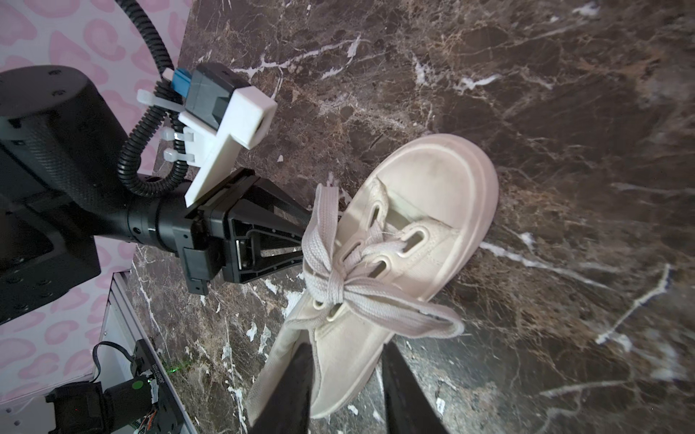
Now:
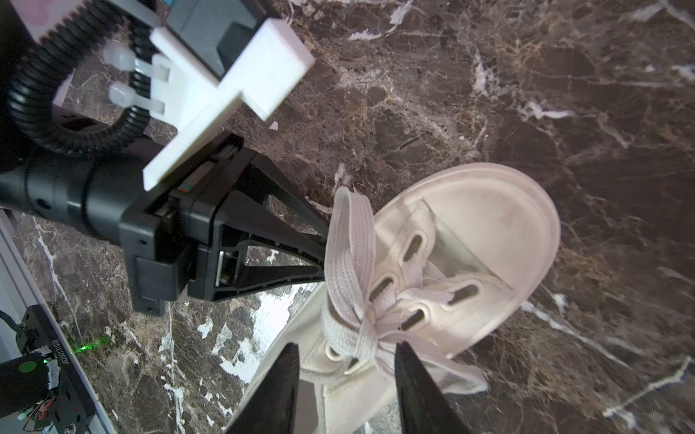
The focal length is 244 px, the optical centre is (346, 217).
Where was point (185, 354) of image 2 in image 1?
[240, 358]
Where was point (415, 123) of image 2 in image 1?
[377, 124]
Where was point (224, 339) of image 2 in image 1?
[266, 338]
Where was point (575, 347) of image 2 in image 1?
[551, 280]
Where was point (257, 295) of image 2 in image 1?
[284, 293]
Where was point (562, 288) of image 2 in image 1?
[526, 226]
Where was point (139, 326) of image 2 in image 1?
[207, 341]
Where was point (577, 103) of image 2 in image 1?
[501, 66]
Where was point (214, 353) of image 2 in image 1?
[260, 352]
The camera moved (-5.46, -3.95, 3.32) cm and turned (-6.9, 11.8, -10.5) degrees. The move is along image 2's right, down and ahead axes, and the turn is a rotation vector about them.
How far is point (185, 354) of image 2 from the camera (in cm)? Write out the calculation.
In image 1: (240, 358)
Lens distortion: small, but non-square pixels can throw off triangulation
Estimated depth ≈ 27.4 cm
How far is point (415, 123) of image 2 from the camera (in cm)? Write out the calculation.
In image 1: (377, 124)
Lens distortion: small
Without the rotation = (377, 124) rotated by (6.9, -11.8, 10.5) degrees = (347, 93)
Parallax in x = 347 - 415 = -68 px
Pixels from centre = 347 - 346 = 1 px
Depth = (focal length · move right - pixels from centre · move ahead) / parallax = (244 · (-5.46) - 1 · 3.32) / (-68) = (-1332.24 - 3.32) / (-68) = -1335.56 / (-68) = 19.6 cm
